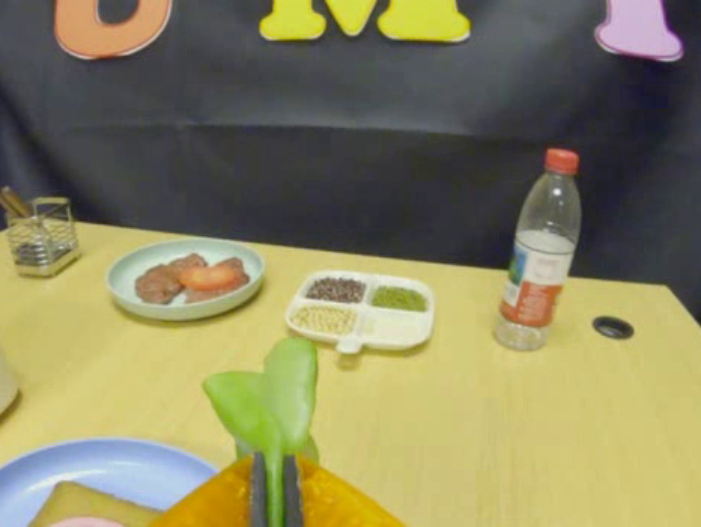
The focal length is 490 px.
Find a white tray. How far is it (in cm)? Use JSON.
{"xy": [393, 328], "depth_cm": 51.4}
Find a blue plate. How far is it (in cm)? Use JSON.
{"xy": [139, 472], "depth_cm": 29.6}
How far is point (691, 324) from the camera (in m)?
0.479
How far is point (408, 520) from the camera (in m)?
0.268
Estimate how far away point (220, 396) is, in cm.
16.4
